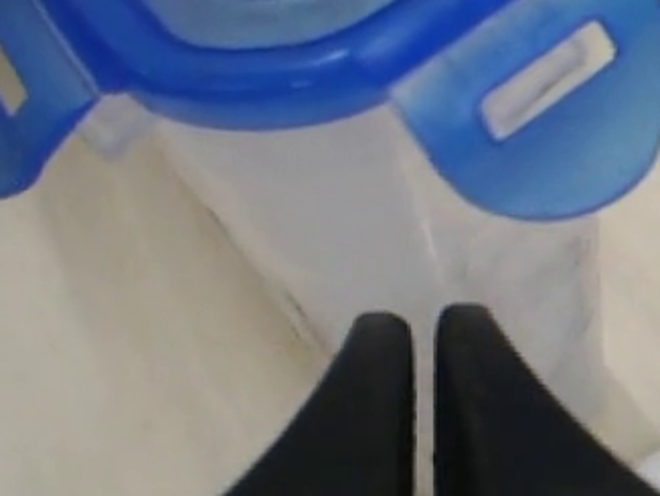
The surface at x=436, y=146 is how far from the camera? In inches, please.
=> about 4.3 inches
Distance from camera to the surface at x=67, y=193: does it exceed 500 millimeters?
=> nope
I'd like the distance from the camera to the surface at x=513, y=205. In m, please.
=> about 0.110 meters
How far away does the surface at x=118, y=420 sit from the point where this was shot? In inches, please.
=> about 12.2 inches
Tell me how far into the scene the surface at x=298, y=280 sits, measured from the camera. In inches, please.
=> about 6.7 inches
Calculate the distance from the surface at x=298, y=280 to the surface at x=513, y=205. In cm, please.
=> about 6.6 centimeters
